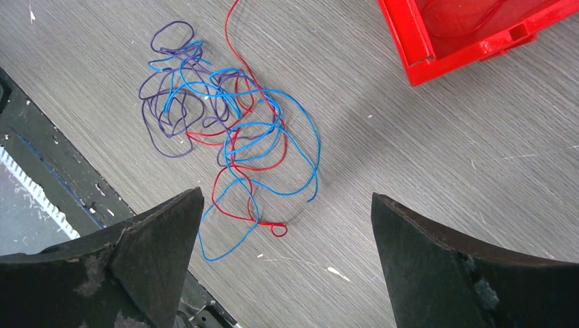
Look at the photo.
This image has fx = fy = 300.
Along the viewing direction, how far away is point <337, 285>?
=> Around 314mm
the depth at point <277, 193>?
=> Around 301mm
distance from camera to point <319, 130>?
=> Around 288mm
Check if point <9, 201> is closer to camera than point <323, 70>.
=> No
